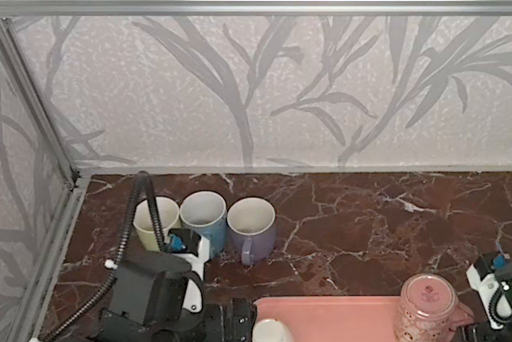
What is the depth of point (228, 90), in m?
1.129
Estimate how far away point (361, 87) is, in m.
1.132
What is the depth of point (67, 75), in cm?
109.5
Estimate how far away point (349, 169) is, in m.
1.273
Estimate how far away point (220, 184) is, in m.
1.227
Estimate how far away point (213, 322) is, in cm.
64.5
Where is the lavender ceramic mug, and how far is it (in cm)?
(253, 221), 108.1 cm
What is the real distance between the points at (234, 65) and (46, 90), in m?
0.369
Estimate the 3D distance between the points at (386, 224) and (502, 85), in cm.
35.3
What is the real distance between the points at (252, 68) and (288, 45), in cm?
8.4
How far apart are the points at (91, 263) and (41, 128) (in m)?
0.290
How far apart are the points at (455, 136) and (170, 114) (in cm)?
59.4
